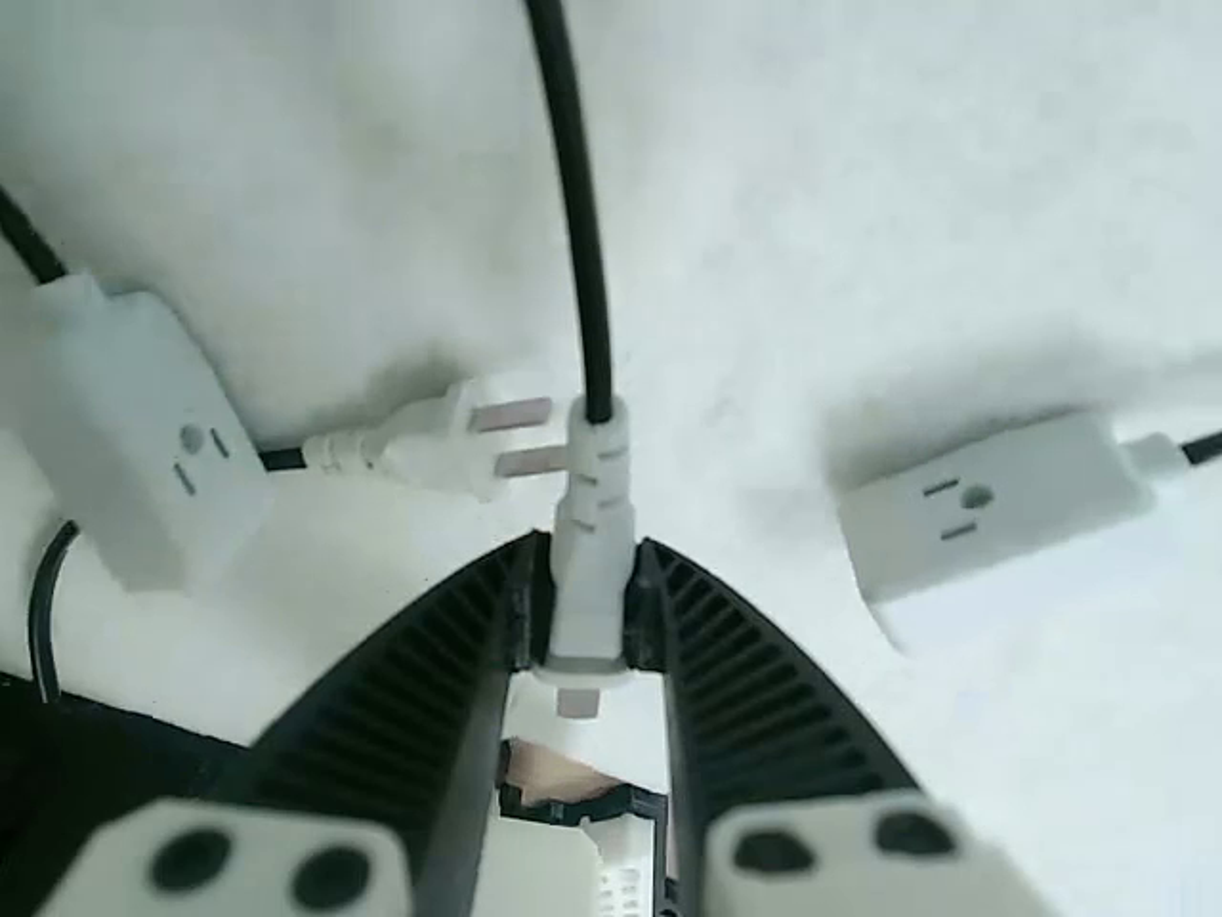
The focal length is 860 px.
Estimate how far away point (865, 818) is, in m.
0.077
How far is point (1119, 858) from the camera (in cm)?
25.8
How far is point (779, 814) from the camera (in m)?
0.079
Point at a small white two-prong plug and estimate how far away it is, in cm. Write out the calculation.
Pixel: (440, 444)
Opposite edges: (418, 402), (451, 491)
Apparent size = √((451 - 418)² + (491 - 402)²) = 95 px
Real size ≈ 1.8 cm
Distance = focal length × real size / apparent size = 860 × 1.8 / 95 = 16.3 cm
